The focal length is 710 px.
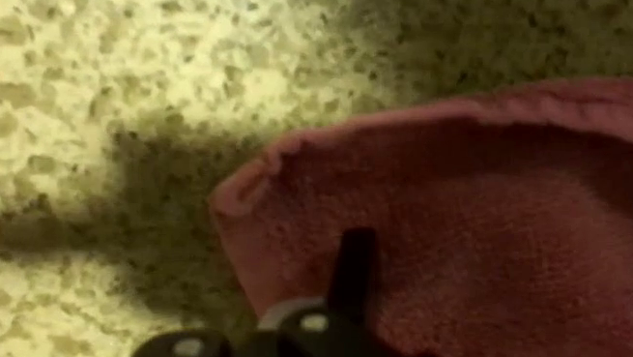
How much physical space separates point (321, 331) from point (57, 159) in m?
0.082

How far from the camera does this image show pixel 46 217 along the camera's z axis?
170 millimetres

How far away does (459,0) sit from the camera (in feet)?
0.516

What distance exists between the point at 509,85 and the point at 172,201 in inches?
3.23

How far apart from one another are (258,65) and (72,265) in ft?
0.204

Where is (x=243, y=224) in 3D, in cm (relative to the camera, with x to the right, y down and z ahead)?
(-1.6, 1.0, 16.1)

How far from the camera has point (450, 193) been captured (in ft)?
0.534

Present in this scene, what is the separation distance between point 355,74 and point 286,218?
0.036 meters

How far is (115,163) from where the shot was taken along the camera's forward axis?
16.7cm

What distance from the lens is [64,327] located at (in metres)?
0.176

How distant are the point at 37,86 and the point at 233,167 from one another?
43 millimetres

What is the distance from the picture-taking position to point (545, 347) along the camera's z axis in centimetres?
17.0

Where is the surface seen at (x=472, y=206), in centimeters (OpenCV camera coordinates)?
(3.6, 0.7, 16.3)

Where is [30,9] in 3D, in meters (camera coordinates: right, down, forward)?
(-0.058, -0.035, 0.160)

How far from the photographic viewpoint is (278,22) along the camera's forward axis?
0.523 ft

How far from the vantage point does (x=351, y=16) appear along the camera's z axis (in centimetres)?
15.9

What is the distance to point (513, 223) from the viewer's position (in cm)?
16.3
